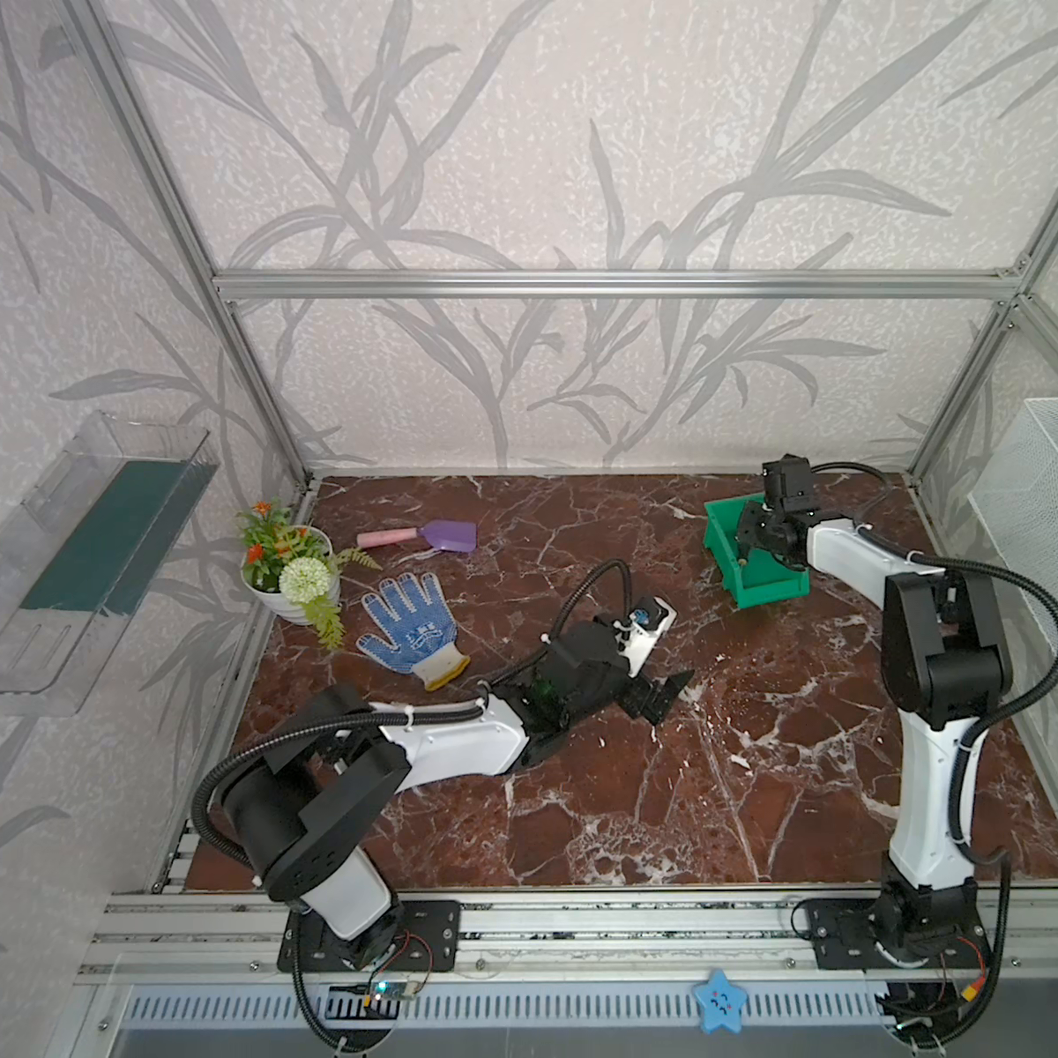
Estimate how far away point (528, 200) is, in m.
0.89
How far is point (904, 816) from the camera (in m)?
0.66
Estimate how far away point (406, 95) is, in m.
0.80
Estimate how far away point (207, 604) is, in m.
0.98
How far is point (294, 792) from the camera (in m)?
0.47
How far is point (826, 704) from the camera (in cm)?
94.4
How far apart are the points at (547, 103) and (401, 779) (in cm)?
79.1
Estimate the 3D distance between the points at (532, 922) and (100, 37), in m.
1.12
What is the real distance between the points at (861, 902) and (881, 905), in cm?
9.4
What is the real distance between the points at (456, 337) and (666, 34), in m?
0.50
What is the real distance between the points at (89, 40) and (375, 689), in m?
0.85
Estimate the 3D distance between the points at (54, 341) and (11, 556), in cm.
23.7
